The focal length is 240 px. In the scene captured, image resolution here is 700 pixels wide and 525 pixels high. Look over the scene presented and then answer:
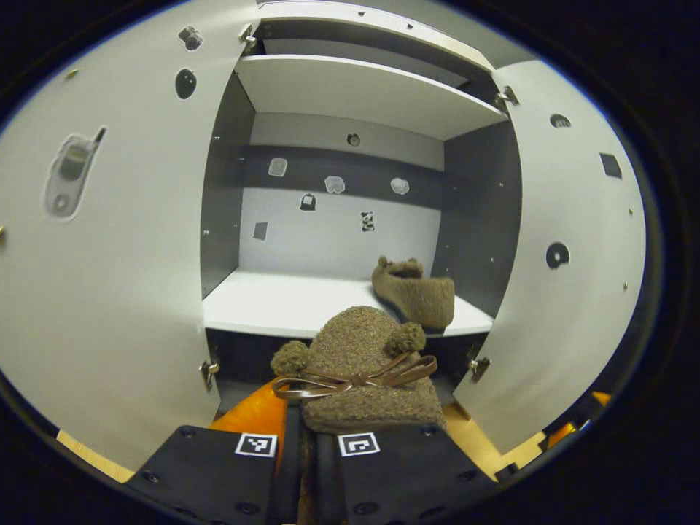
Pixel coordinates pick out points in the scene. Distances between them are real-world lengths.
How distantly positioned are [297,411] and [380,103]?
55.9cm

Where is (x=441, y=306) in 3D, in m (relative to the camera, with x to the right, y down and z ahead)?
(0.119, 0.062, 0.280)

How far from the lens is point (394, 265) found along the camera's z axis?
15.21 inches

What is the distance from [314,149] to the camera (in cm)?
48.0

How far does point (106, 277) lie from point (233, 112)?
1.173 feet

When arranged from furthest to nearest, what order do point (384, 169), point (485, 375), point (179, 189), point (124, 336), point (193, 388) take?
1. point (384, 169)
2. point (485, 375)
3. point (193, 388)
4. point (179, 189)
5. point (124, 336)

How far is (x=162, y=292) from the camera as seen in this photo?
0.506 ft

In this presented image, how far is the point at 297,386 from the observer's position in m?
0.10

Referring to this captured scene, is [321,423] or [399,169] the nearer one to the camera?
[321,423]

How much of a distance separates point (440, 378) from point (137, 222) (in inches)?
23.47

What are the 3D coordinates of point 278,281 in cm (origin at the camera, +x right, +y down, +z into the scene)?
(-14.7, 4.4, 46.6)

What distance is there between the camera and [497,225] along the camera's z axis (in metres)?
0.38

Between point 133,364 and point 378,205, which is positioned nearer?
point 133,364

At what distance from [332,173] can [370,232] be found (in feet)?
0.61

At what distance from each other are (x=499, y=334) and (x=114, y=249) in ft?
1.66

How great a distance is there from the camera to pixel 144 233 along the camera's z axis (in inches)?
4.85

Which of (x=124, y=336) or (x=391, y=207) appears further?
(x=391, y=207)

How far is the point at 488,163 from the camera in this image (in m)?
0.39

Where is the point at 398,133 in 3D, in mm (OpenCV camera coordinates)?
(140, -369, 505)

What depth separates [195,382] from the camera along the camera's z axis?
0.21m

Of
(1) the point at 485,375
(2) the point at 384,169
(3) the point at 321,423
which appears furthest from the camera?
(2) the point at 384,169

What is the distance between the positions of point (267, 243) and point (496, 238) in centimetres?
50.0

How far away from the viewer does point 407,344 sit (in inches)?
4.64
